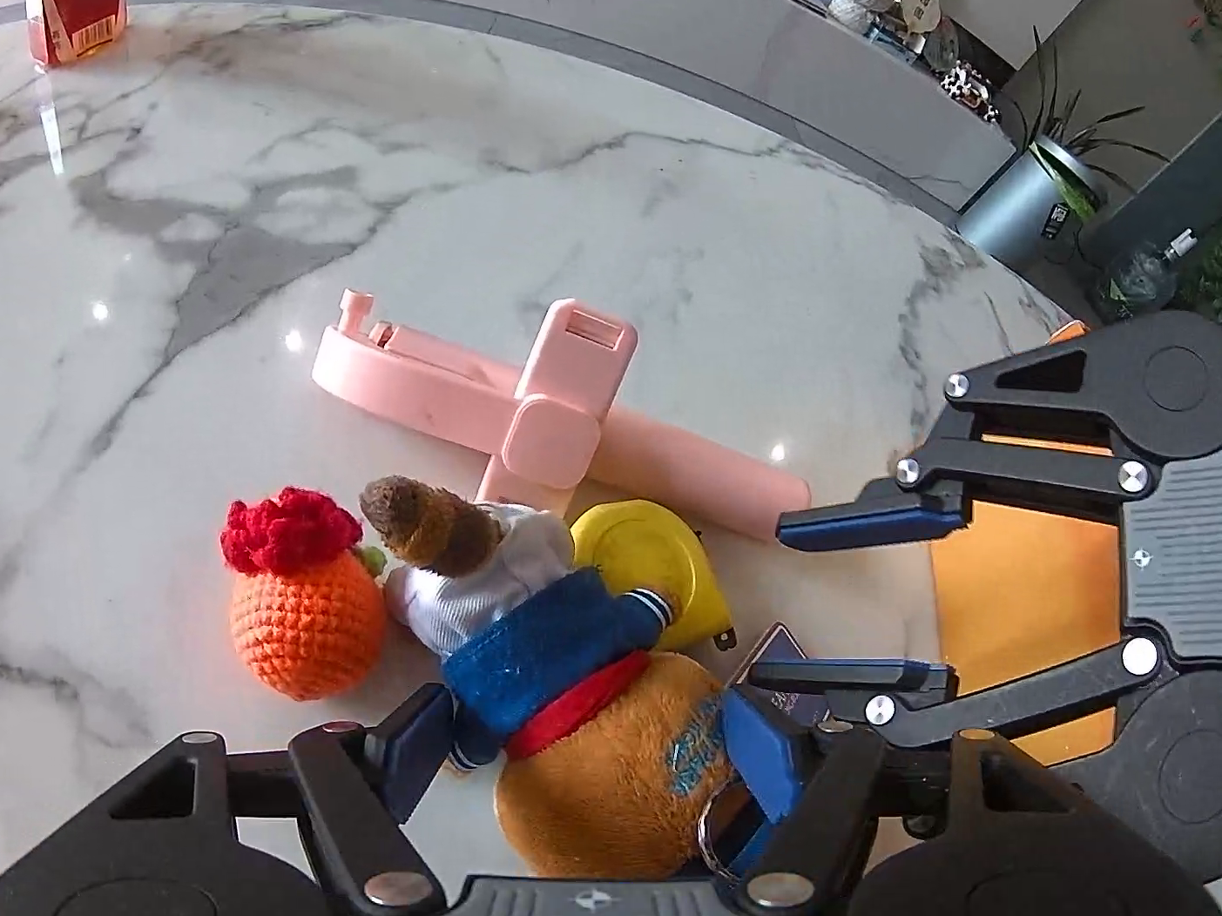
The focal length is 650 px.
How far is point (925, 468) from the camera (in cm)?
15.9
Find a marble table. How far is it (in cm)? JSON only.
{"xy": [502, 180], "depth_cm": 28.0}
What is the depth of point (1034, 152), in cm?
117.9
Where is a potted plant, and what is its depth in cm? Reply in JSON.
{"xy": [1051, 164], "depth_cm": 114.9}
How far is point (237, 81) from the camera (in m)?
0.255
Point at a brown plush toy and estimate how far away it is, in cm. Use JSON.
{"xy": [608, 772], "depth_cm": 13.9}
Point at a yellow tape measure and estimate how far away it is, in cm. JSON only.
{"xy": [651, 546], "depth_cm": 20.0}
